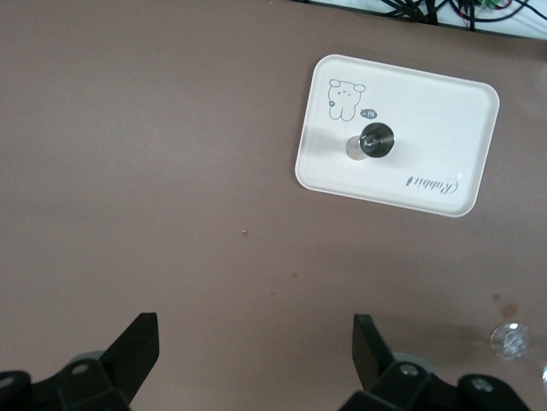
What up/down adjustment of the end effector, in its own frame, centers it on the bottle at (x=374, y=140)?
0.128m up
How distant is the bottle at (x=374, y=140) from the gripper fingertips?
0.345m
